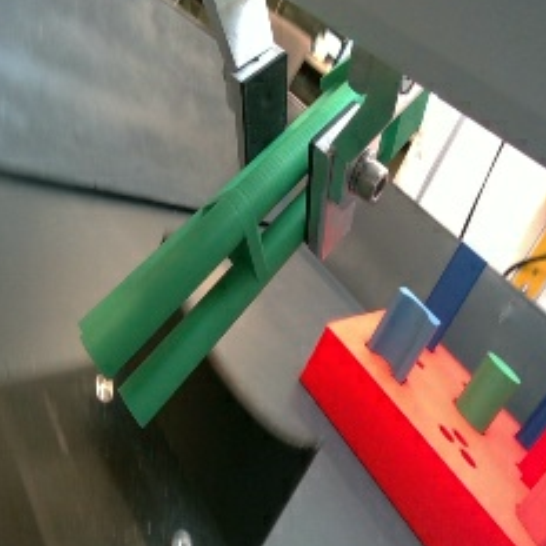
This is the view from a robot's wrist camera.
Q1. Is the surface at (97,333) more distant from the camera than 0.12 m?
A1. No.

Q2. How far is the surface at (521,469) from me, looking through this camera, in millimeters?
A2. Close to 333 mm.

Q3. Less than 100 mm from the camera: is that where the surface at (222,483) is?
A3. No.

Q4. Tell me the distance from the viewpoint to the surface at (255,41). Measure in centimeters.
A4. 12.7 cm.

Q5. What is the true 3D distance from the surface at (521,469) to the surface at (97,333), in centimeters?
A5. roughly 38.4 cm

